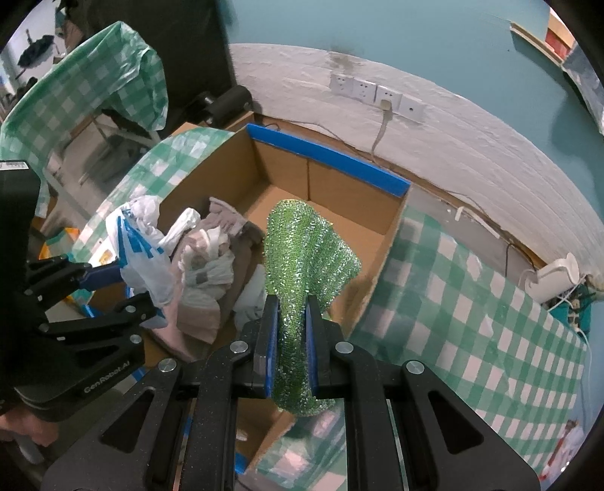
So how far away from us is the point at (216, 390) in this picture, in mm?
56 millimeters
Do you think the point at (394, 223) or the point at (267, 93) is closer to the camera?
The point at (394, 223)
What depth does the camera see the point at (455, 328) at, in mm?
238 millimeters
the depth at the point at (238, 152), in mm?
299 millimeters
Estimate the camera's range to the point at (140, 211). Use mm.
148 millimeters
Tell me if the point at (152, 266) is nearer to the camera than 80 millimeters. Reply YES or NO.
NO
